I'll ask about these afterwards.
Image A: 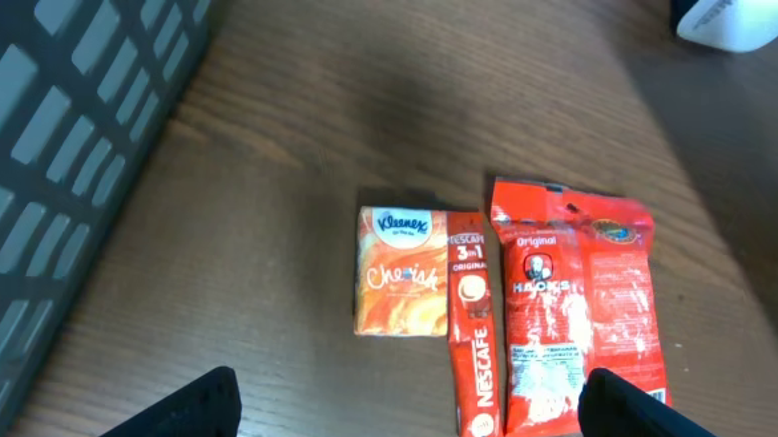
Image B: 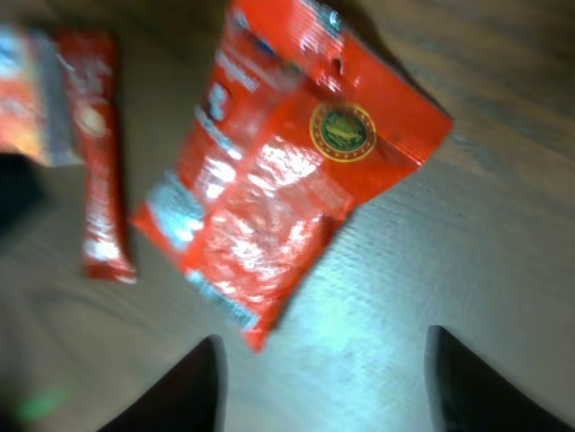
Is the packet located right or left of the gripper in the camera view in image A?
right
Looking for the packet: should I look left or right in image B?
left
